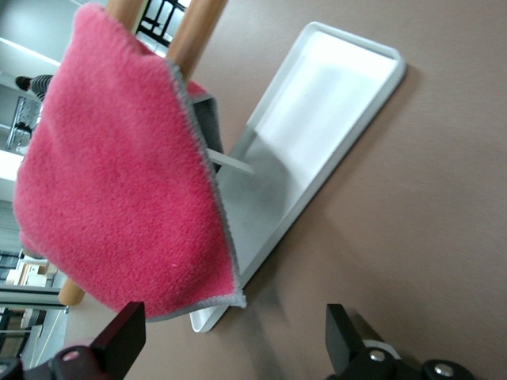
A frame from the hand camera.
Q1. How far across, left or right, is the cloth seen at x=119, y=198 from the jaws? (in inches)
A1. left: 2.4

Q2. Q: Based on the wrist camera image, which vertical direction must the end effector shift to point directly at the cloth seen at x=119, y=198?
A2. up

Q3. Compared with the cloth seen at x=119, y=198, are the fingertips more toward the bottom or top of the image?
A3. bottom

